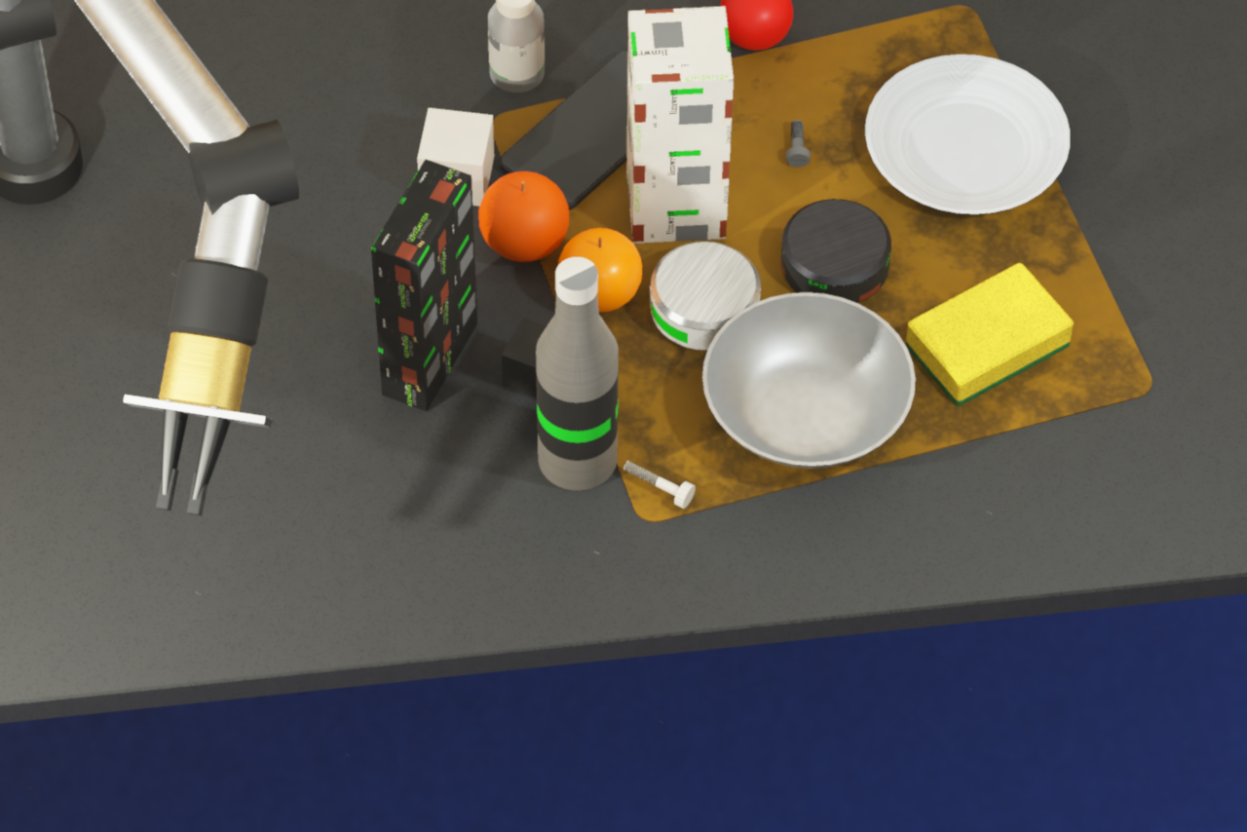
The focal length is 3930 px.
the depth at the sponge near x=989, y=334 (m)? 3.01m
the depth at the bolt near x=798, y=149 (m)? 3.12m
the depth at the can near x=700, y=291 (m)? 3.02m
